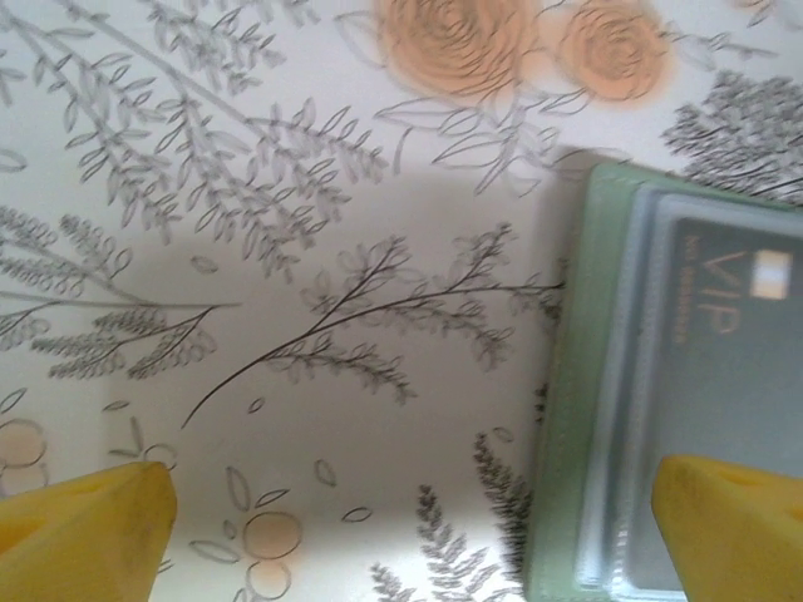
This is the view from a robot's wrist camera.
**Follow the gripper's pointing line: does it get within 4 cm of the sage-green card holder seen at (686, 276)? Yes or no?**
No

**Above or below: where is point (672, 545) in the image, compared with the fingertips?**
Point (672, 545) appears below the fingertips in the image.

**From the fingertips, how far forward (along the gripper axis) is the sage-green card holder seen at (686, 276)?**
3 cm more.

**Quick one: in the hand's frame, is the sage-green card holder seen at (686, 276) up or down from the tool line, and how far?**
Move the gripper 3 cm up.

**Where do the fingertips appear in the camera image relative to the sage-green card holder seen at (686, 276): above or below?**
The fingertips appear below the sage-green card holder seen at (686, 276) in the camera image.

